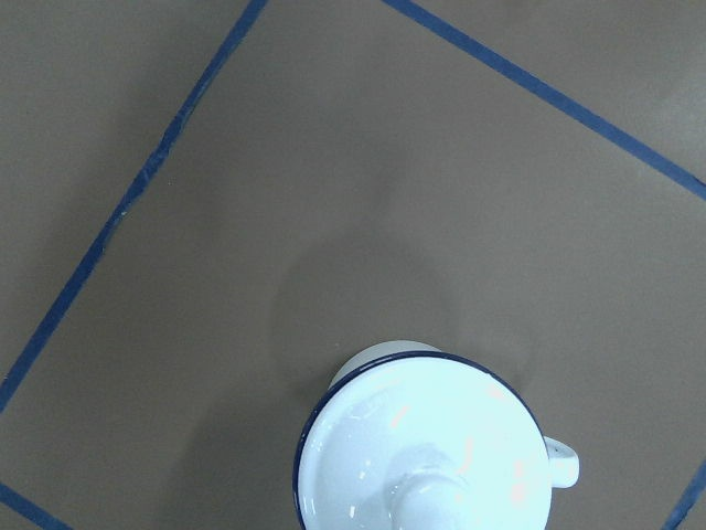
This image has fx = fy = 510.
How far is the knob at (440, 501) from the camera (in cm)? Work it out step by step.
Real span ~ 3.0 cm
Opposite edges: (393, 501), (470, 501)
Span in pixels = 470 - 393 = 77 px
Depth = focal length * real span / span in pixels = 510 * 3.0 / 77 = 19.9 cm
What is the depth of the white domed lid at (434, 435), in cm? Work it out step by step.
Real span ~ 10.2 cm
Opposite edges: (301, 435), (542, 435)
Span in pixels = 542 - 301 = 241 px
Depth = focal length * real span / span in pixels = 510 * 10.2 / 241 = 21.6 cm
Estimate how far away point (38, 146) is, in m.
0.325
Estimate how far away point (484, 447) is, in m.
0.212
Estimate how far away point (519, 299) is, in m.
0.319
